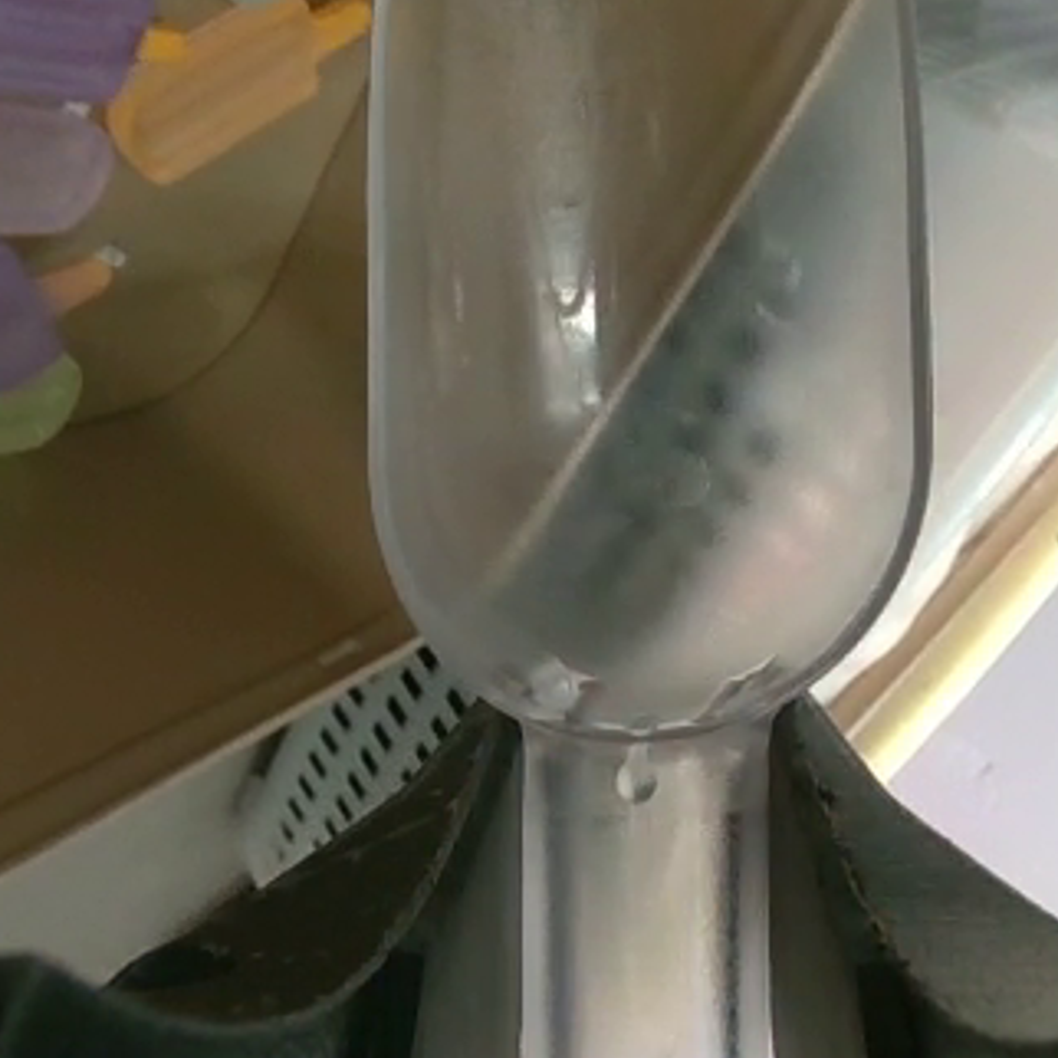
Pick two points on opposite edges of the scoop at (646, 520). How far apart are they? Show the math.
Physical size ≈ 5.4 cm
Opposite edges: (379, 523), (915, 517)
Size in pixels = √((915 - 379)² + (523 - 517)²) = 536 px
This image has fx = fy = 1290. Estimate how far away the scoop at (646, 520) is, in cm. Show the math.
Depth = focal length × physical size / size in pixels = 1290 × 5.4 / 536 = 13.0 cm
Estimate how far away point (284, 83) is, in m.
0.167
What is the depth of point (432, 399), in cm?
12.7
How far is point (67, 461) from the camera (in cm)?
17.7
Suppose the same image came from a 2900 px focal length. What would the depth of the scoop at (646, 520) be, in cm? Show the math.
Depth = focal length × physical size / size in pixels = 2900 × 5.4 / 536 = 29.2 cm
